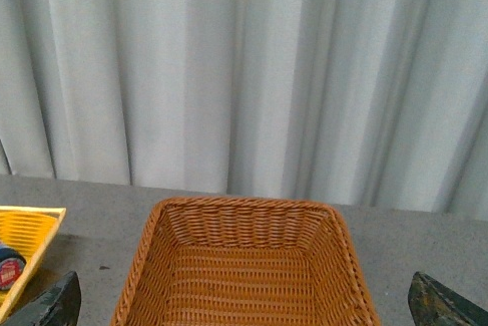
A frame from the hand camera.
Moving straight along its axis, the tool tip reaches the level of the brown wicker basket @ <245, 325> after 22.0 centimetres.
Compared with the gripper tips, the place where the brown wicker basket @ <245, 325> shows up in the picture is lower.
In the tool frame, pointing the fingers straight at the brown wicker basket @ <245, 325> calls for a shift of 3.5 centimetres right and 26.4 centimetres down.
